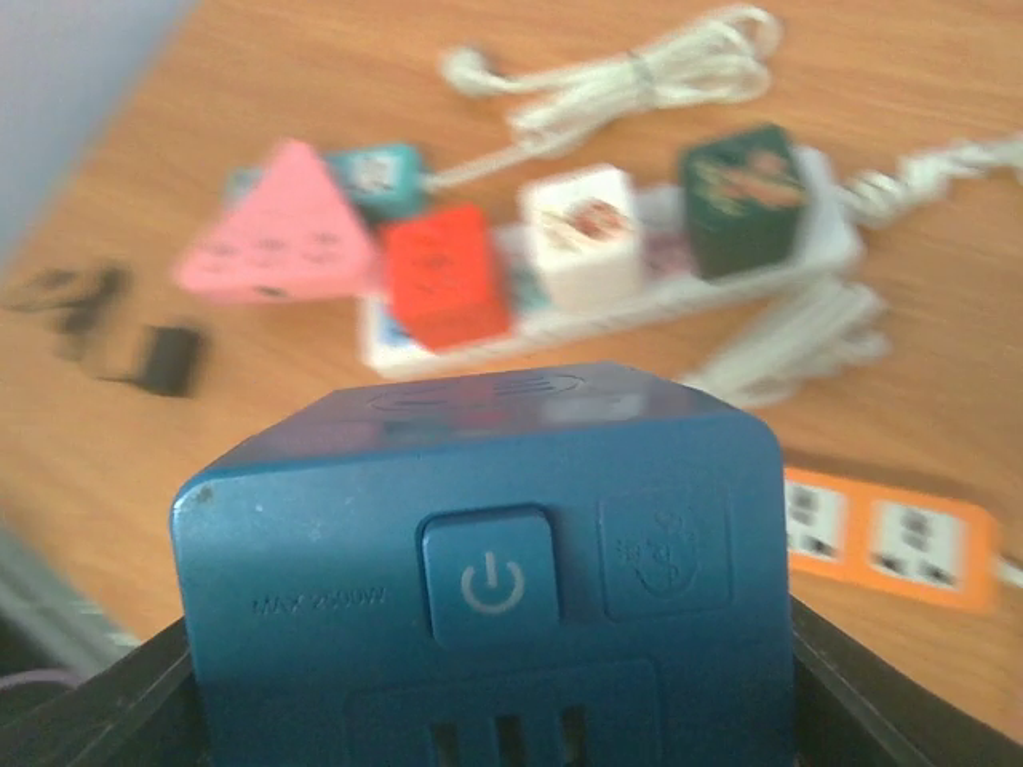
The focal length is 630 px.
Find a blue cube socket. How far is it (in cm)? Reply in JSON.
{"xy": [470, 571], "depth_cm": 5.8}
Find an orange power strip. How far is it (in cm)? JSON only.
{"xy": [900, 542], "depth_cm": 29.0}
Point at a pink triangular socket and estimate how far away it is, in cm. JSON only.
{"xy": [293, 243], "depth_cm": 41.9}
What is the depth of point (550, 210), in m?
0.337
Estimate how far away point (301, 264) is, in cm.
41.1
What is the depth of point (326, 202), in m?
0.423
